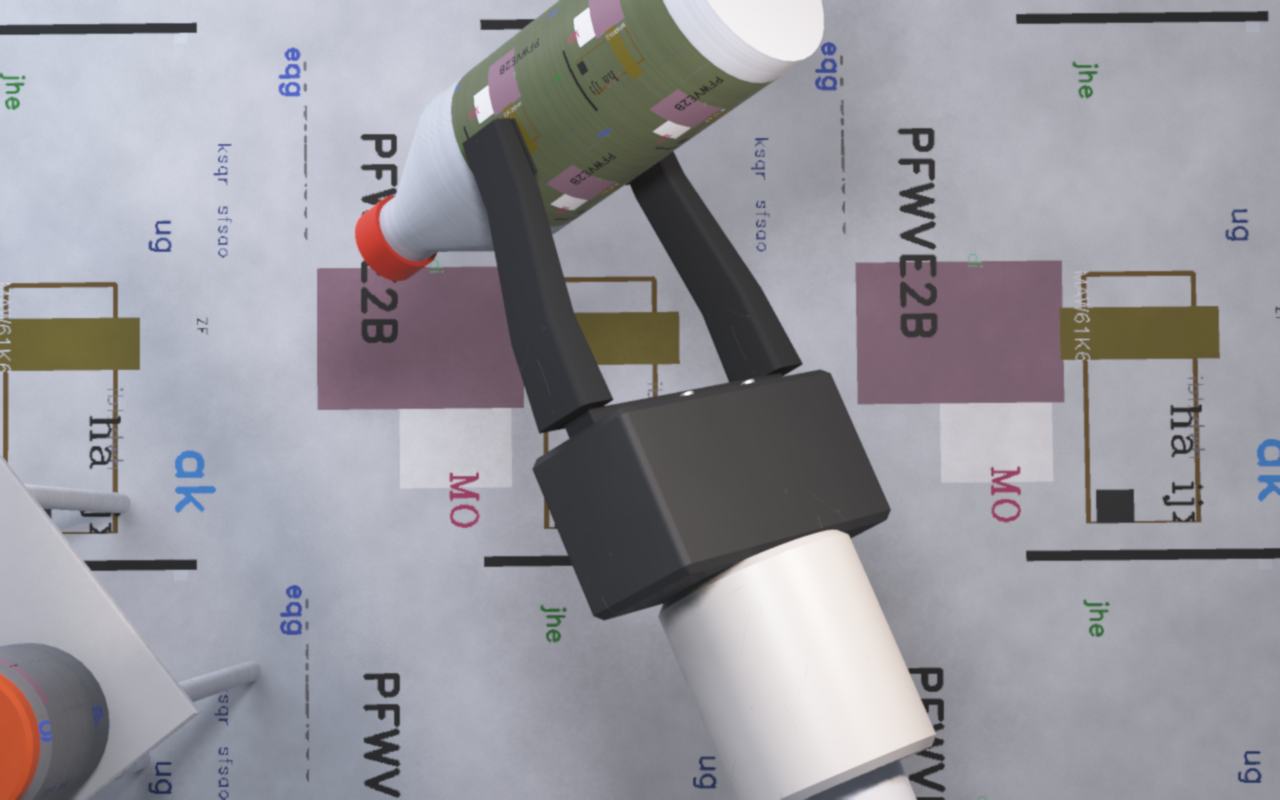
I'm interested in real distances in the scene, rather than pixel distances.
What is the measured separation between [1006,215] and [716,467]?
48.0 centimetres

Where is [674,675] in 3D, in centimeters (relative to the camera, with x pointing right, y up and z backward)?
(1.7, -13.8, -128.5)

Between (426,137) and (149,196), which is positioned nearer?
(426,137)

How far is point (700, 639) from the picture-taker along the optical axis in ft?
2.82

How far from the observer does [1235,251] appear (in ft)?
4.25

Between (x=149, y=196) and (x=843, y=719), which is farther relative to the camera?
(x=149, y=196)

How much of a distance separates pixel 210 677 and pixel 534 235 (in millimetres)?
368

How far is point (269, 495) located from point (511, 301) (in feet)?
1.48

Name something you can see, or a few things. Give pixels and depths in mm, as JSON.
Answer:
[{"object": "bottle", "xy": [583, 110], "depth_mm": 872}]

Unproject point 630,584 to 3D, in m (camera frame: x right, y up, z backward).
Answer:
(-0.003, -0.061, -0.845)

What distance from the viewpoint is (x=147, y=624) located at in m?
1.29

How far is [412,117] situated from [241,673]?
29.3cm

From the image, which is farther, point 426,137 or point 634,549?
point 426,137

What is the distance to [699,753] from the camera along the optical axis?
1283mm

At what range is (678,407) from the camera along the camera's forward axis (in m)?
0.86

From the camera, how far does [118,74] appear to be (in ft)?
4.27

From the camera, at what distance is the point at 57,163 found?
1.30m

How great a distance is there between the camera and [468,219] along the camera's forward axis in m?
0.92
